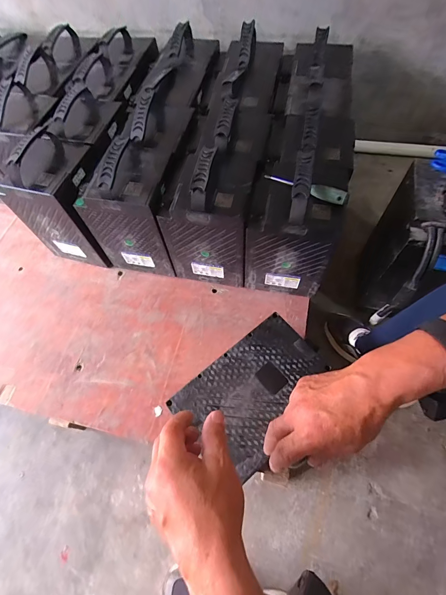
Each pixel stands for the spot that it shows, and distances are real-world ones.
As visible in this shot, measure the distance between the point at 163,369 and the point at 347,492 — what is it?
489 mm

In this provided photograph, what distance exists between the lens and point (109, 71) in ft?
2.69

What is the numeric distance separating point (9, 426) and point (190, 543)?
2.431 feet

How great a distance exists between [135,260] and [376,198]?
2.629ft

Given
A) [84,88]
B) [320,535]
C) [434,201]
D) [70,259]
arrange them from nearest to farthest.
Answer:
[434,201] → [320,535] → [84,88] → [70,259]

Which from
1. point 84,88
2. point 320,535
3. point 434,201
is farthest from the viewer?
point 84,88

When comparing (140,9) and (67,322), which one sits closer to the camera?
(67,322)

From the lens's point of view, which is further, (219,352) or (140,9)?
(140,9)

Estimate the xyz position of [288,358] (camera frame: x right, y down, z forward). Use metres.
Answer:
(0.117, 0.109, 0.551)

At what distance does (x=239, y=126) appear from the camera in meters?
0.68

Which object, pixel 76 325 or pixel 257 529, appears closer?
pixel 257 529

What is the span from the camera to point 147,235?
0.67 m

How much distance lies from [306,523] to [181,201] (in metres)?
0.71

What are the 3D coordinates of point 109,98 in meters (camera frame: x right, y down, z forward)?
(-0.275, -0.482, 0.745)

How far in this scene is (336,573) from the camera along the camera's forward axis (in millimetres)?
610

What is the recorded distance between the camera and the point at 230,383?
1.759ft

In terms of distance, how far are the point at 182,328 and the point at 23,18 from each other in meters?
1.11

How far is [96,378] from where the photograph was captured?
27.67 inches

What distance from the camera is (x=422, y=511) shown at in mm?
646

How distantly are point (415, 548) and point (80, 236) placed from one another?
97.7 centimetres

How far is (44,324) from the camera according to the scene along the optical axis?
0.76 meters

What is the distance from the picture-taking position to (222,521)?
9.47 inches

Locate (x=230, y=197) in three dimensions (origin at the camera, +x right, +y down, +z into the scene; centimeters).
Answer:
(1.3, -18.7, 57.6)
